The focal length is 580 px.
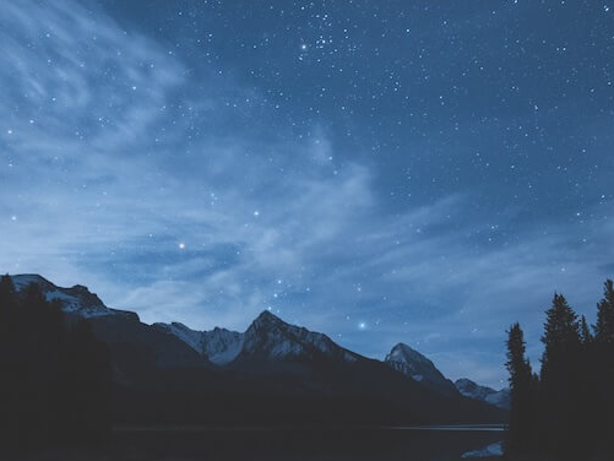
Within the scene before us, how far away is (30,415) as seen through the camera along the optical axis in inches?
2125

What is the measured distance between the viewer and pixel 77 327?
75.0 meters

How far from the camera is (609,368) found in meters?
59.7

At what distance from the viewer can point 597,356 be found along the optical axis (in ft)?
210

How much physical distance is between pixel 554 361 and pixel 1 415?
61.4m

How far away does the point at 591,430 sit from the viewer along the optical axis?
57.4 metres

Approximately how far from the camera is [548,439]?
65.7 m

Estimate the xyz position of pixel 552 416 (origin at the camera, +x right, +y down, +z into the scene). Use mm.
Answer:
(28432, 21587, 64449)

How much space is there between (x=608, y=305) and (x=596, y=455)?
2186cm

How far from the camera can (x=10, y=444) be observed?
165 feet

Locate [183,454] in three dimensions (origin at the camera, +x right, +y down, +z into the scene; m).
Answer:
(-16.09, 29.48, 74.57)

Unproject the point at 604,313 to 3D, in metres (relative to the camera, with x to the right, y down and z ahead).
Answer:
(37.14, 10.45, 70.32)

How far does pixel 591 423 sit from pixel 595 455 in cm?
330

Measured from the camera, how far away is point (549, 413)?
65.7 m

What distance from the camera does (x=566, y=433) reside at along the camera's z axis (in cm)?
5862
